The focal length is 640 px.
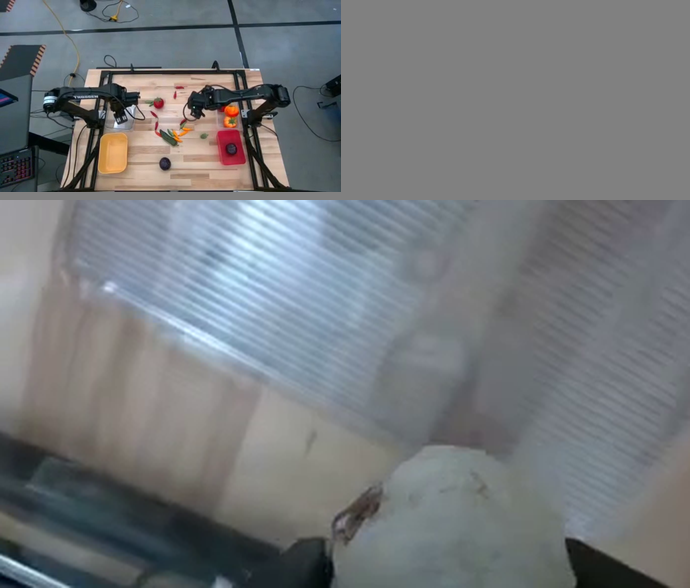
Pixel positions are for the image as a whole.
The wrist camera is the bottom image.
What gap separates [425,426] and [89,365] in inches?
4.70

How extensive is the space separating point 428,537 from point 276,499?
0.533ft

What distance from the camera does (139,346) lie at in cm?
22.6

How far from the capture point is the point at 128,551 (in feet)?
0.789

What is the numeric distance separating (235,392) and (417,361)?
65 millimetres

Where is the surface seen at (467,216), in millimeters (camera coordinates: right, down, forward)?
(36, -51, 191)

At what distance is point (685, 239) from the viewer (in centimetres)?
18.3

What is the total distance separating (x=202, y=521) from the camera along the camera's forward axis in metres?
0.250

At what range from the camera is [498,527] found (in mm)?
87

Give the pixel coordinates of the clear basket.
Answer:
[395, 318]

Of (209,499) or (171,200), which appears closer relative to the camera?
(171,200)

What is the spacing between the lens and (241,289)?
0.212m

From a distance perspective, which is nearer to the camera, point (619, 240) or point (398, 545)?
point (398, 545)

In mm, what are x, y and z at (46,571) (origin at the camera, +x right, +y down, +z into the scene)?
(-116, 69, 249)

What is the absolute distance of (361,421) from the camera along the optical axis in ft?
0.732

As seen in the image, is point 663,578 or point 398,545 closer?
point 398,545

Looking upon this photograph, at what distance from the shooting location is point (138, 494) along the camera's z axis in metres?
0.250
